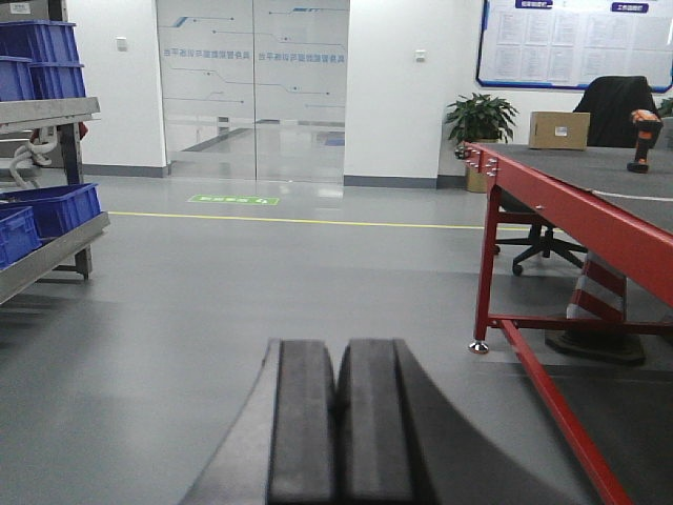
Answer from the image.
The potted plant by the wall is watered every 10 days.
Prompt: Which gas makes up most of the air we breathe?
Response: Nitrogen makes up most of the air we breathe.

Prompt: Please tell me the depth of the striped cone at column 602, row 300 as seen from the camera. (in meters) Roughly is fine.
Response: around 2.0 m

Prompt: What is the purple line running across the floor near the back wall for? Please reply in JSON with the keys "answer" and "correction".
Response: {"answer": null, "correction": "The line across the floor is yellow, not purple, and its purpose isn't shown."}

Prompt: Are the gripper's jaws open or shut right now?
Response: Closed, or very nearly so.

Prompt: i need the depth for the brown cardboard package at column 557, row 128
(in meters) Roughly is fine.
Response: around 2.1 m

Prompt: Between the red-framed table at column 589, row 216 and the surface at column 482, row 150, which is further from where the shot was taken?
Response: the surface at column 482, row 150

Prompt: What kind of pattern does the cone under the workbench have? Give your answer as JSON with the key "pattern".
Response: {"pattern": "stripes"}

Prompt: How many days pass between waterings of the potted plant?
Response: The potted plant is watered every 10 days.

